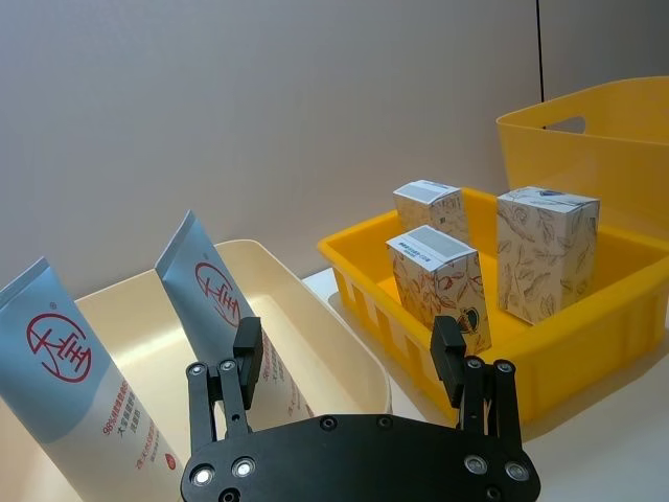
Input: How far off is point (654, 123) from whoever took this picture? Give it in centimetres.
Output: 50.2 centimetres
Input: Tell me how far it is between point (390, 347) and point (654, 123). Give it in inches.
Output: 18.0 inches
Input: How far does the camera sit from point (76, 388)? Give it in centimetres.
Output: 19.5 centimetres
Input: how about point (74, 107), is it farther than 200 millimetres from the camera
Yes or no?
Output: yes
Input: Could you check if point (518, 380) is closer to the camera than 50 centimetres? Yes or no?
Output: yes
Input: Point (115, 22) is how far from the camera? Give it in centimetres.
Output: 36.6 centimetres
